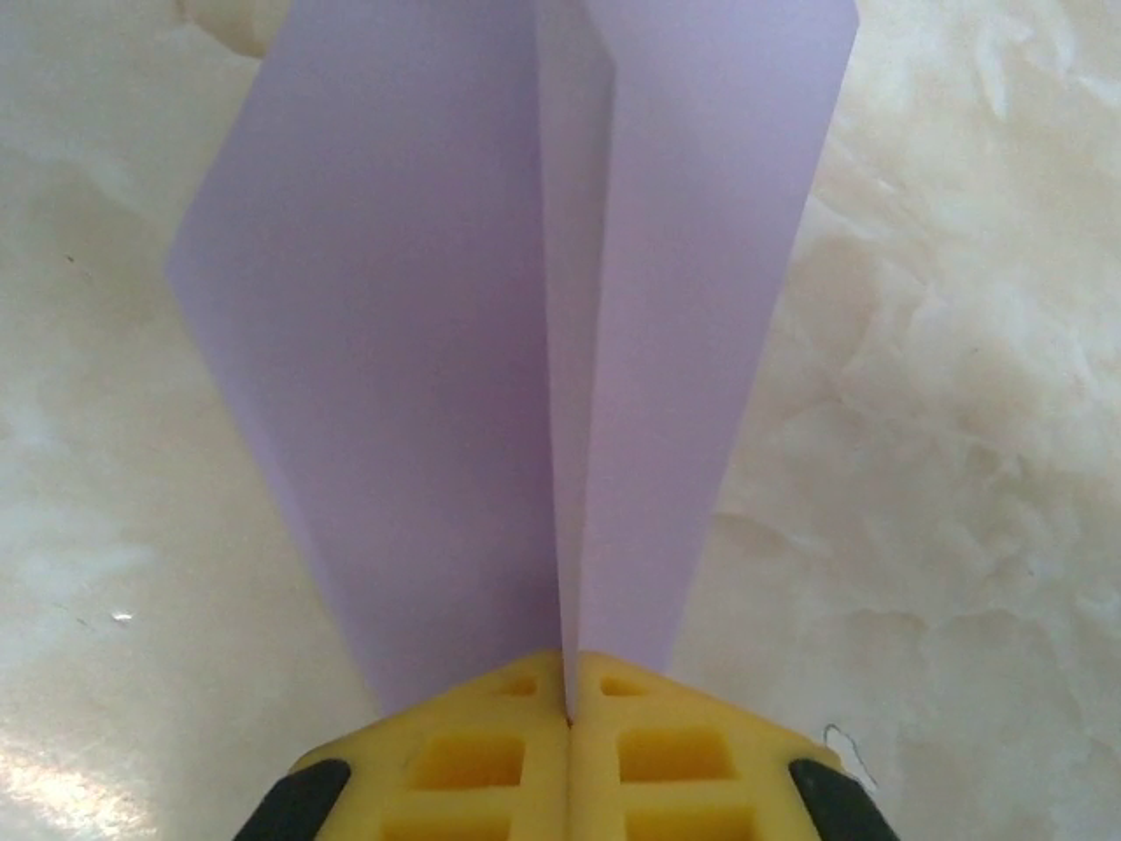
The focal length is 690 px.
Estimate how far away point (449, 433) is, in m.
0.11
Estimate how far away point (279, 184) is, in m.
0.11
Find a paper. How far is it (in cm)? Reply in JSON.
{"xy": [480, 253], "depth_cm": 11.6}
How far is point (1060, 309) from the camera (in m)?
0.15
